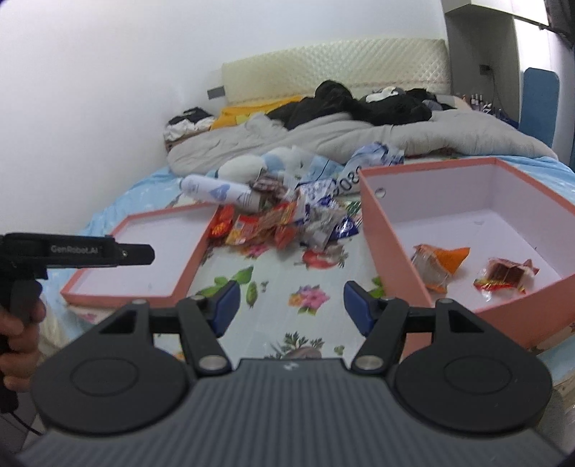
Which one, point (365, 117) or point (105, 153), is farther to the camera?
point (105, 153)

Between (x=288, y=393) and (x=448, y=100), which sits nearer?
(x=288, y=393)

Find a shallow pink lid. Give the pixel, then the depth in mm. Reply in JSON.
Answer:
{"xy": [157, 276], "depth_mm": 468}

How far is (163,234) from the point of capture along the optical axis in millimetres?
616

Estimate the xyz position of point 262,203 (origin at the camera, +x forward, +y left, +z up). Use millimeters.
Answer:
(607, 66, 44)

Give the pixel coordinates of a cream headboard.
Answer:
[334, 75]

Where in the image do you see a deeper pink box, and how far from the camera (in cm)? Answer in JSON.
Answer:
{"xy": [395, 252], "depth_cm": 25.9}

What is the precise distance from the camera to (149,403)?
3.8 cm

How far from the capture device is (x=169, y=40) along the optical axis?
181.4 cm

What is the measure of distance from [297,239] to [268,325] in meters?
0.199

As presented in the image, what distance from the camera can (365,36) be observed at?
1.650 metres

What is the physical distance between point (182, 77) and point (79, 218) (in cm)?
163.0

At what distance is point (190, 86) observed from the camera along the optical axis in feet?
6.940

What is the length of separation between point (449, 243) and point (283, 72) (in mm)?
1914

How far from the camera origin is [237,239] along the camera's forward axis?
51.6cm

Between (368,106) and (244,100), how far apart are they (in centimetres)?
138.1

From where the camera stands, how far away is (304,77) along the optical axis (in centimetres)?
184.7

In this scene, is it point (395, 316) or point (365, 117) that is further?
point (365, 117)

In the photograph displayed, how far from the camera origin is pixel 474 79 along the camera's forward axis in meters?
1.542

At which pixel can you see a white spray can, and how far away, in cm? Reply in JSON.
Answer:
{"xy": [219, 192], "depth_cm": 59.9}

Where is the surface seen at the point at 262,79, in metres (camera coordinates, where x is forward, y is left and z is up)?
(1.908, 0.234, 1.140)
